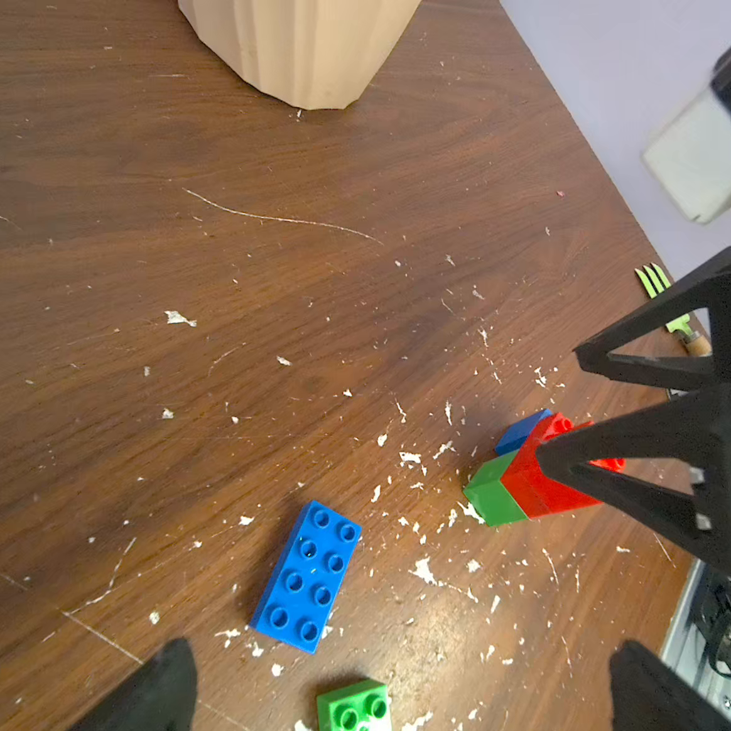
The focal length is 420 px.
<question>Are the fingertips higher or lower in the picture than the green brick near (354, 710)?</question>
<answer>Higher.</answer>
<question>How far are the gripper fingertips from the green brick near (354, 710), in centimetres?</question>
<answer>13.8 centimetres.</answer>
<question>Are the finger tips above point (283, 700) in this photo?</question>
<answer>Yes.</answer>
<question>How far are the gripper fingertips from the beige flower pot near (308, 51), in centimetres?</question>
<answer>34.0 centimetres.</answer>
